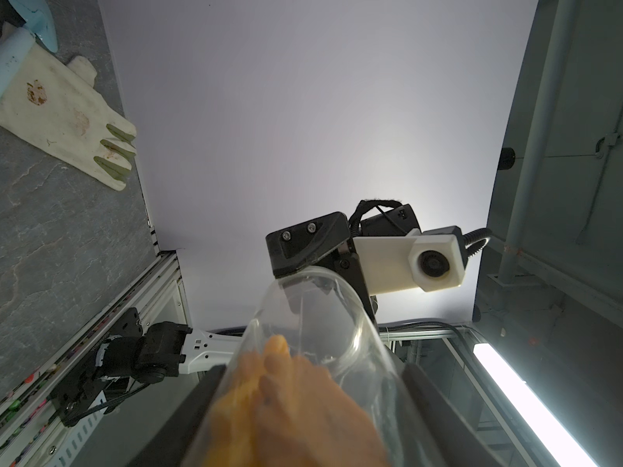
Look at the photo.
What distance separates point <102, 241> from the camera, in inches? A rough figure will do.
It's about 19in away.
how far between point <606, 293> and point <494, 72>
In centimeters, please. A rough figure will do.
Around 194cm, point to point.
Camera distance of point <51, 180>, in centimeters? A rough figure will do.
Estimated at 38cm.
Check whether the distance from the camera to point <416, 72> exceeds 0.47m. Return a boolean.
True
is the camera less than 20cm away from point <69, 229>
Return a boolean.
False
